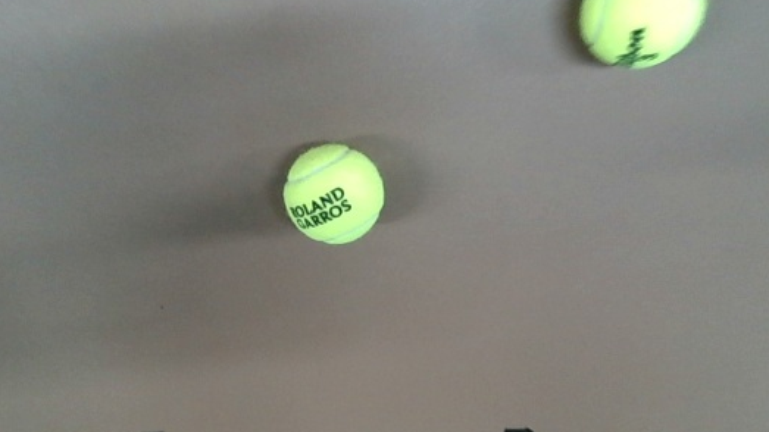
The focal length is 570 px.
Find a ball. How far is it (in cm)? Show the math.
Position in the image: (643, 9)
Edge pixels: (581, 8), (706, 8)
Size in pixels = 706 - 581 = 125 px
Actual size ≈ 7.0 cm
Depth = focal length · actual size / size in pixels = 570 · 7.0 / 125 = 31.9 cm
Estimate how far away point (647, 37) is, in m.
0.328
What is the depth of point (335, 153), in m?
0.373
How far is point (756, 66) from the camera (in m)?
0.390
